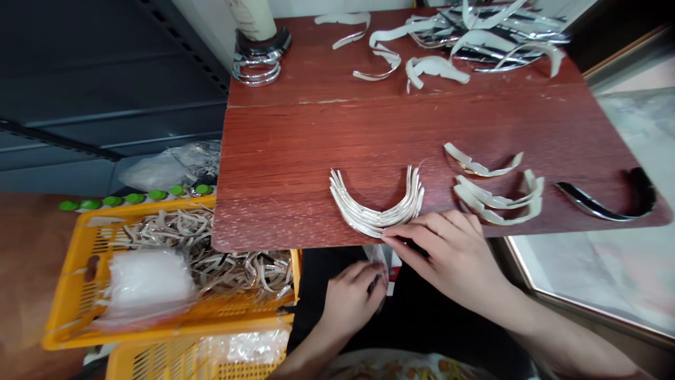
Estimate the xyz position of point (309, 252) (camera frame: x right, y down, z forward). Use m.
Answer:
(-0.067, 0.190, 0.382)

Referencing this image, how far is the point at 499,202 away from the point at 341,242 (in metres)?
0.199

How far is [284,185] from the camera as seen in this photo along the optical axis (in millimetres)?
228

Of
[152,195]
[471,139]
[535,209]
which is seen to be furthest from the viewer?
[152,195]

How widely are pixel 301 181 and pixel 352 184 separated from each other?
0.070 metres

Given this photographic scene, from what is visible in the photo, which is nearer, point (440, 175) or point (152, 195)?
point (440, 175)

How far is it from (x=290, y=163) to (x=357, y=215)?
0.135 metres

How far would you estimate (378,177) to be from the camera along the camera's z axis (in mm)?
228

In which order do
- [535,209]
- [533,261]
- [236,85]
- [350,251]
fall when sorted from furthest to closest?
[533,261]
[350,251]
[236,85]
[535,209]

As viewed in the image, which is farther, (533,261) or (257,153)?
(533,261)

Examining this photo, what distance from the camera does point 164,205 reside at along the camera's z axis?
560 mm

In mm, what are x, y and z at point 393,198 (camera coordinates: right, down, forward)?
(72, 14, 221)

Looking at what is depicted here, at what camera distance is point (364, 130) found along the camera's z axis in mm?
249

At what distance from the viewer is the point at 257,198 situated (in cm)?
22.2

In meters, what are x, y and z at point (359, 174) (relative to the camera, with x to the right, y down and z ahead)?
(0.029, -0.030, 0.230)

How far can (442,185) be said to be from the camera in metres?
0.225

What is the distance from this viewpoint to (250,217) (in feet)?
0.695

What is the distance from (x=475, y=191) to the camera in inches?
7.98

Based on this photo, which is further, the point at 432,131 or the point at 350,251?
the point at 350,251

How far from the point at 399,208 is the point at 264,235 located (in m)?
0.167

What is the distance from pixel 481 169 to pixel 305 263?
0.402 meters

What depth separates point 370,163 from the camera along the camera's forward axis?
0.769ft

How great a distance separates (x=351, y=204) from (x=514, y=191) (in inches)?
8.83
